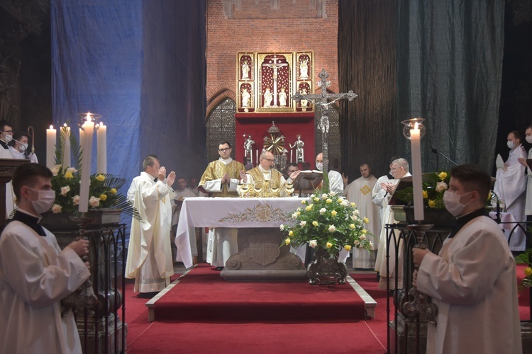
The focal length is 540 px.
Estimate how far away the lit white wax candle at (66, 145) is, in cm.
392.4
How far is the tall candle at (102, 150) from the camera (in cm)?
385.7
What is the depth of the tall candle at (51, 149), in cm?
389.6
